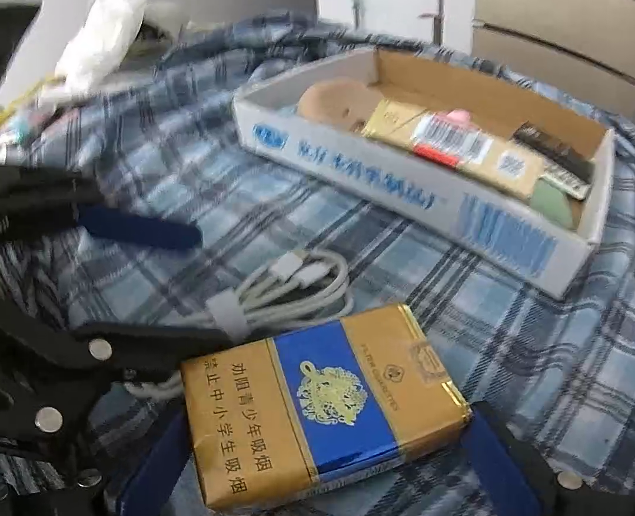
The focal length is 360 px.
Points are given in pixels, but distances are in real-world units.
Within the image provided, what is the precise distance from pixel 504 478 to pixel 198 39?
507mm

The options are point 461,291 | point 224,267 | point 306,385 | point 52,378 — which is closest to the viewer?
point 52,378

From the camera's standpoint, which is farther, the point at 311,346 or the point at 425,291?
the point at 425,291

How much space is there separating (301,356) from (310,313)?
0.121ft

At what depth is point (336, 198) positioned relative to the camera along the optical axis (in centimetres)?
21.3

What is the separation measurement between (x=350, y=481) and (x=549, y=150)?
233mm

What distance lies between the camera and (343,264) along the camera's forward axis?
0.166 metres

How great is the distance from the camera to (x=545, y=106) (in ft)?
0.796

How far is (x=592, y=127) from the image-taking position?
22.0 cm

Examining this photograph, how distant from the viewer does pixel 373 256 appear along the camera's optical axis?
0.180 metres

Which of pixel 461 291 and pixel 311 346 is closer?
pixel 311 346

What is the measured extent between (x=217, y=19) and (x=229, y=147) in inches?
112.89

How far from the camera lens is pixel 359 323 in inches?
4.87

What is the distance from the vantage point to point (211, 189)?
0.232 m

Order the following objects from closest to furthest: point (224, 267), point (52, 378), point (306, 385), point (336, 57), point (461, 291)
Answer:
point (52, 378), point (306, 385), point (461, 291), point (224, 267), point (336, 57)

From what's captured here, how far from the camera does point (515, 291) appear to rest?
0.517 feet

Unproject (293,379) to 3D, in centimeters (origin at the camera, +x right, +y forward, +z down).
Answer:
(-0.8, 10.7, 3.7)

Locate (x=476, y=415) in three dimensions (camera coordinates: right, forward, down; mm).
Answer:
(49, 94, 46)

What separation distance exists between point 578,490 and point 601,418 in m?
0.082

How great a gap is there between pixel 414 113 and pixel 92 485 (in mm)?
191

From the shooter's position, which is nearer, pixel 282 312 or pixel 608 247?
pixel 282 312

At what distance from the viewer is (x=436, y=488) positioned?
100 millimetres

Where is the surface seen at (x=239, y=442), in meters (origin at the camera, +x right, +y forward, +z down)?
(-0.023, 0.091, 0.052)
